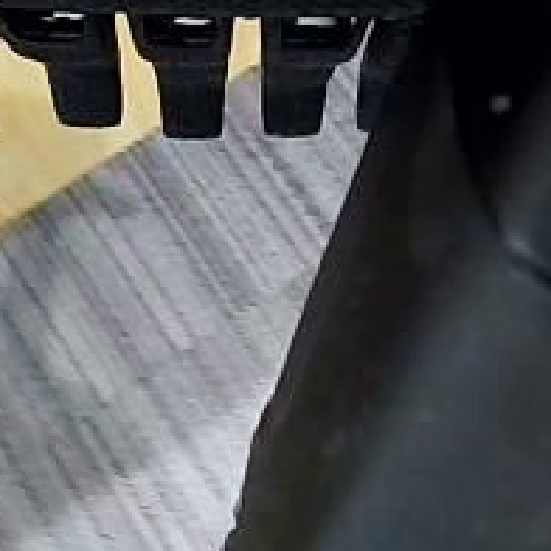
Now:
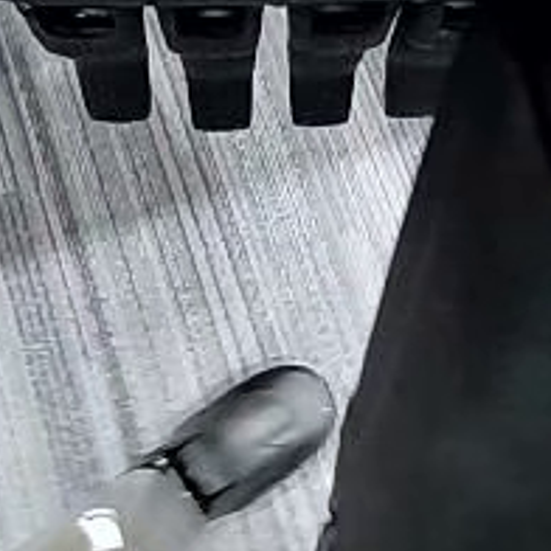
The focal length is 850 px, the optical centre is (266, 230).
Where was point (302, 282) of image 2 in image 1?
out of view
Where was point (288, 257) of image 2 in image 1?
out of view
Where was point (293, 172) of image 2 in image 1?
out of view
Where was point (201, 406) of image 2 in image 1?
out of view
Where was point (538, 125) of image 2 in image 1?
on the gripper
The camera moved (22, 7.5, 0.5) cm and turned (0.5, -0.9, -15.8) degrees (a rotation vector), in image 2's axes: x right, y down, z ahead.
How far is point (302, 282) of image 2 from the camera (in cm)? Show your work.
Same point in image 1: out of view, so can't triangulate
Depth ≈ 62.8 cm
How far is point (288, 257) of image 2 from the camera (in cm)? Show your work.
Same point in image 1: out of view, so can't triangulate
Depth ≈ 63.3 cm
